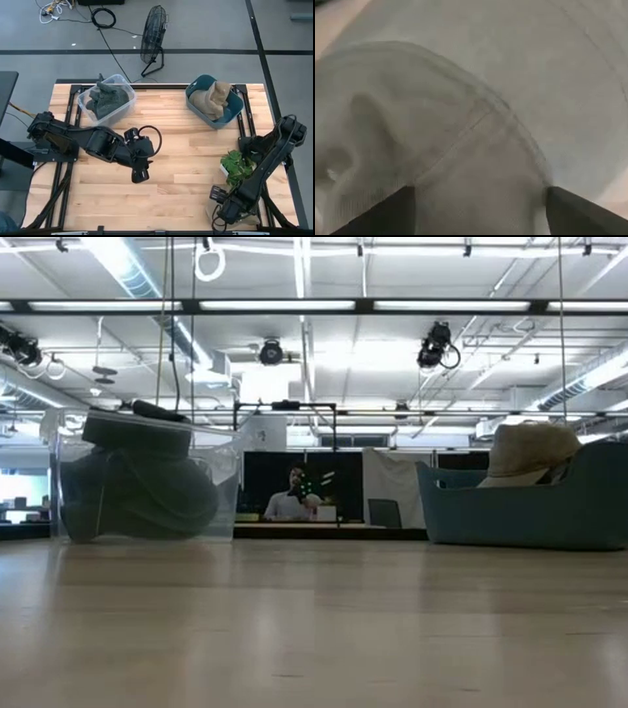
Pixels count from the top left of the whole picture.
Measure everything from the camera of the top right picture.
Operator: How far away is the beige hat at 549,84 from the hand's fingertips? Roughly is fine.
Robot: 6 cm
